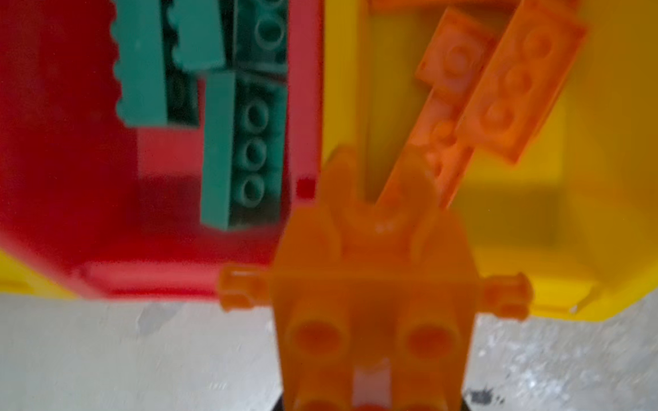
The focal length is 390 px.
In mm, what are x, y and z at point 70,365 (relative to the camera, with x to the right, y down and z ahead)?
(-146, 85, 240)

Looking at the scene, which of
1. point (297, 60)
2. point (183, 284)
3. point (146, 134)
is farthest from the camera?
point (146, 134)

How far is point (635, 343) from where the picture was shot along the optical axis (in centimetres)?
18.9

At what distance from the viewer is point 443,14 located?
0.185 metres

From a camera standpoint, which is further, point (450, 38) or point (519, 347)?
point (519, 347)

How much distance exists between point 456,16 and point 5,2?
0.171m

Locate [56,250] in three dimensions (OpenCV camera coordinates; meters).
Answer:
(-0.108, 0.017, 0.169)

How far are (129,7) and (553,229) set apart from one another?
219 millimetres

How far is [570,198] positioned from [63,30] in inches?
9.18

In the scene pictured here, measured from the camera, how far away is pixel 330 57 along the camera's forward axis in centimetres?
11.9

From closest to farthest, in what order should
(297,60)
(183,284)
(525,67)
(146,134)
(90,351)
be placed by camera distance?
(297,60), (525,67), (183,284), (146,134), (90,351)

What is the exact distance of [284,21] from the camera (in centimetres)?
17.5

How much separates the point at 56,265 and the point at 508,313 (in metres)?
0.176

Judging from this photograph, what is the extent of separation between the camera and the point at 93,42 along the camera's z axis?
18.5cm

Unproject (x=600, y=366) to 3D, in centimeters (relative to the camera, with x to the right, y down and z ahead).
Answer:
(14.5, 8.0, 19.3)

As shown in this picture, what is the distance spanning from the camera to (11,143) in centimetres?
15.0

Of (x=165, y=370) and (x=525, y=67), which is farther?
(x=165, y=370)

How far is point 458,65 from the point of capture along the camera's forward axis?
17.4 centimetres

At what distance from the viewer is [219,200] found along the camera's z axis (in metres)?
0.176

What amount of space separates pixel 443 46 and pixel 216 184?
0.119 meters

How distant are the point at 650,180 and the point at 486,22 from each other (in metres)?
0.101

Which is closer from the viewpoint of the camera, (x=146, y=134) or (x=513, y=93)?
(x=513, y=93)

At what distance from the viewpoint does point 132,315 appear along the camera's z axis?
0.230 m
